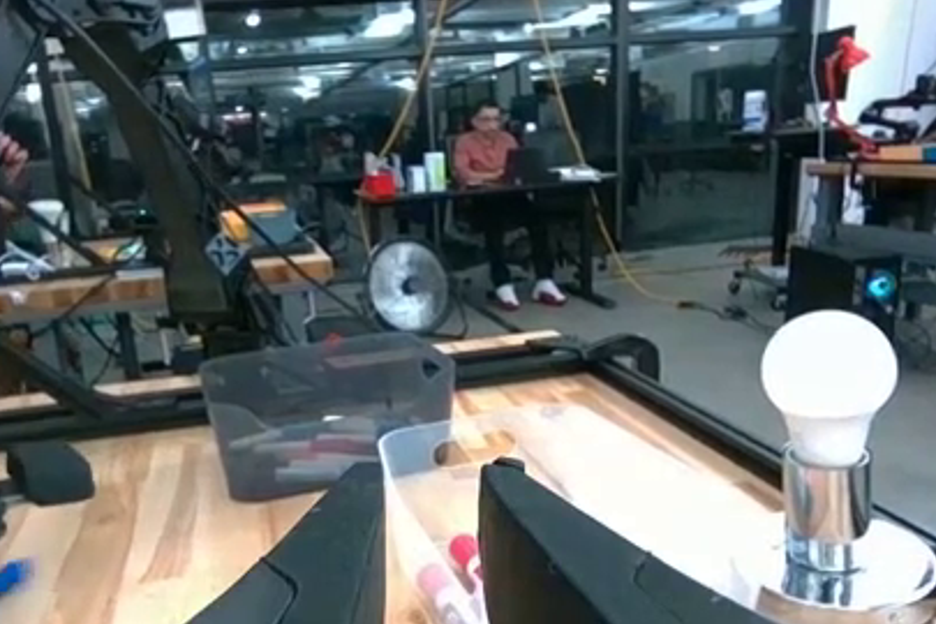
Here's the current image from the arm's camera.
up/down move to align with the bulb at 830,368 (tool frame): 6.7 cm down
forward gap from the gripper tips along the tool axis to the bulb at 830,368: 23.8 cm
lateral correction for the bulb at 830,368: 20.6 cm right
